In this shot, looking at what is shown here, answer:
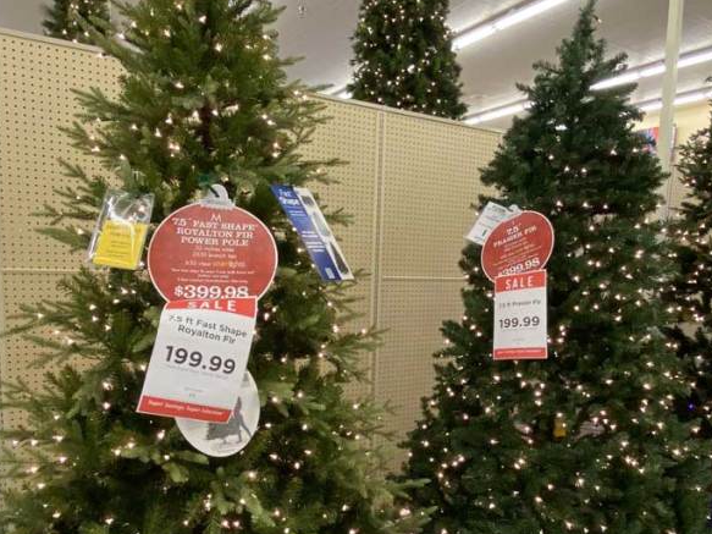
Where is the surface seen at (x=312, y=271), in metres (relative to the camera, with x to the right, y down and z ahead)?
(-0.11, 0.02, 1.66)

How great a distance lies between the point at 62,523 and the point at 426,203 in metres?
2.35

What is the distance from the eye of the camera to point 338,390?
1.67 metres

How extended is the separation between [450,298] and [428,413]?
1.20 m

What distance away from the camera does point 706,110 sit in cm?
1094

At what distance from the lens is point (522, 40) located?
8.90 metres

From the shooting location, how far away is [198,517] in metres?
1.51

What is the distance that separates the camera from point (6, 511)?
156 cm

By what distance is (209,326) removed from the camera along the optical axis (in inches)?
58.1

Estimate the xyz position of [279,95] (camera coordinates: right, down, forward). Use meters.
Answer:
(-0.19, -0.47, 1.71)

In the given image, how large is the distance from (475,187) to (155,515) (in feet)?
8.53

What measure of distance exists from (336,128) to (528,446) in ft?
6.12

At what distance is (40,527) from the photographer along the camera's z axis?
1.51 meters

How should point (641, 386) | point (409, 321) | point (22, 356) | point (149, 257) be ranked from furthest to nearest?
point (409, 321) > point (22, 356) > point (641, 386) > point (149, 257)

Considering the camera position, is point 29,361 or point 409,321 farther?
point 409,321

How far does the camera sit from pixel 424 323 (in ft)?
11.1

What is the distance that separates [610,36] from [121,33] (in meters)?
8.20

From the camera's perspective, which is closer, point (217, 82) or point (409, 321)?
point (217, 82)

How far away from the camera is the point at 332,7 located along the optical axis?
8.56 m

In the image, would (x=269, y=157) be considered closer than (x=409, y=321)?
Yes

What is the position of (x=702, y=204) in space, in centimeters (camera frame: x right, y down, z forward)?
(179, -33, 275)

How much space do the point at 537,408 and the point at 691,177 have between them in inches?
64.9

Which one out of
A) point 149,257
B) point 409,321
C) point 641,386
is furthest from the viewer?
point 409,321
